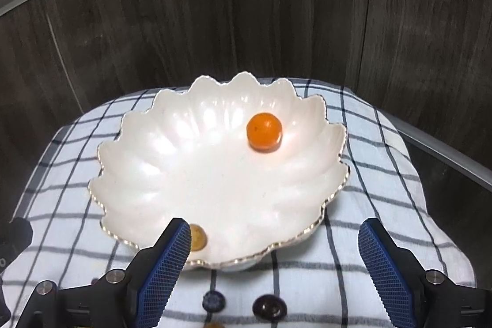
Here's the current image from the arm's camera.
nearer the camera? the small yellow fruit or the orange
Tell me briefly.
Pretty sure it's the small yellow fruit.
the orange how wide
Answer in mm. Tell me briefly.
That'd be about 46 millimeters.
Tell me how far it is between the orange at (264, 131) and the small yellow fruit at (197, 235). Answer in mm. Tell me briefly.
They're about 150 millimeters apart.
